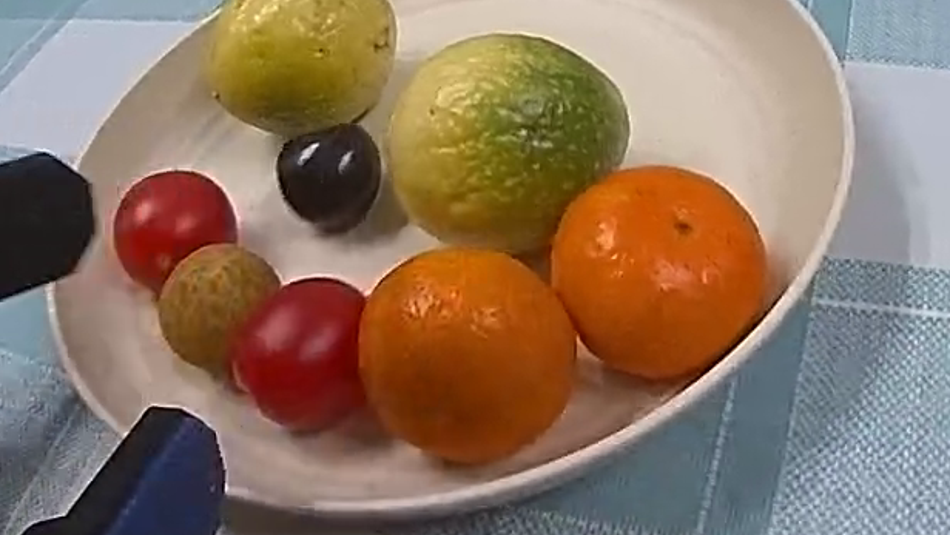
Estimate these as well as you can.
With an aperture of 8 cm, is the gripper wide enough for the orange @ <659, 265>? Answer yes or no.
yes

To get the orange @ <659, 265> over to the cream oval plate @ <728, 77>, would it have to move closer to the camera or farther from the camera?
farther

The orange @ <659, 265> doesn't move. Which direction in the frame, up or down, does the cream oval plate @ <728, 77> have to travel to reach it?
down

